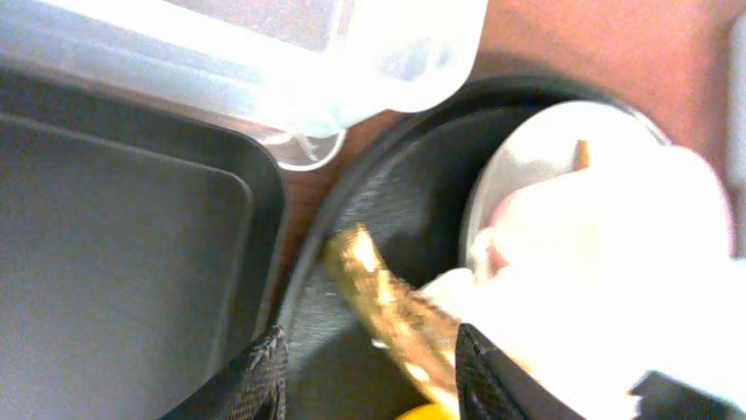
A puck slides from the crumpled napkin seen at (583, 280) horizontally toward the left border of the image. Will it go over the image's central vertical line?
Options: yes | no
yes
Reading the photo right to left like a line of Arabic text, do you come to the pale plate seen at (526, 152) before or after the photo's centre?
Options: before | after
before
